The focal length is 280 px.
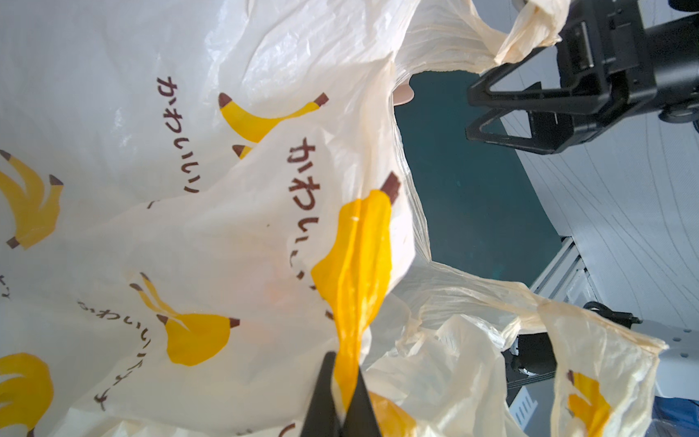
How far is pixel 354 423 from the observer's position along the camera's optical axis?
67mm

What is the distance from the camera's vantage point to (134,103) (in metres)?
0.138

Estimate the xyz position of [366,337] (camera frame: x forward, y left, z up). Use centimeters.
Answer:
(7.5, -0.4, -3.0)

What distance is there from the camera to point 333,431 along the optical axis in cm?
6.6

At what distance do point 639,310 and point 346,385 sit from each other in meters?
0.771

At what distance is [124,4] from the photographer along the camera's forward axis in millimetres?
126

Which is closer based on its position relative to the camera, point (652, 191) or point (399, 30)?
point (399, 30)

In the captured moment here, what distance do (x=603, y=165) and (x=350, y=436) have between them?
0.666 meters

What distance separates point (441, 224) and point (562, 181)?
33.6 cm

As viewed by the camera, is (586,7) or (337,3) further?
(586,7)

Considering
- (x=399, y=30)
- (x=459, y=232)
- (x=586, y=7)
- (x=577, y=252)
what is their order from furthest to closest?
(x=577, y=252), (x=459, y=232), (x=586, y=7), (x=399, y=30)

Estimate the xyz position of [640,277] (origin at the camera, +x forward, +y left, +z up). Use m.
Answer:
(0.546, -0.555, -0.106)

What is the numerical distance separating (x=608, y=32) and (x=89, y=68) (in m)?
0.304

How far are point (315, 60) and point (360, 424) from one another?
142 millimetres

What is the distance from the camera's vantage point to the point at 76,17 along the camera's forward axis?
12.5 cm

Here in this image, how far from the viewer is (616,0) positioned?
18.8cm

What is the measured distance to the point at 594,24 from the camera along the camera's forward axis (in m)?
0.187

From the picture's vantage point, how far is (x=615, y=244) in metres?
0.555

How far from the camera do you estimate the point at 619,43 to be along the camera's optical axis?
0.182m

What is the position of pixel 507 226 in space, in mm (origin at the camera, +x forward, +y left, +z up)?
(511, -285, -14)

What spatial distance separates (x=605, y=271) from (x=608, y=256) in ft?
0.115

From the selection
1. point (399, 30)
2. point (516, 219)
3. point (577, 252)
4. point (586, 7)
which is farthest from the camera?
point (577, 252)
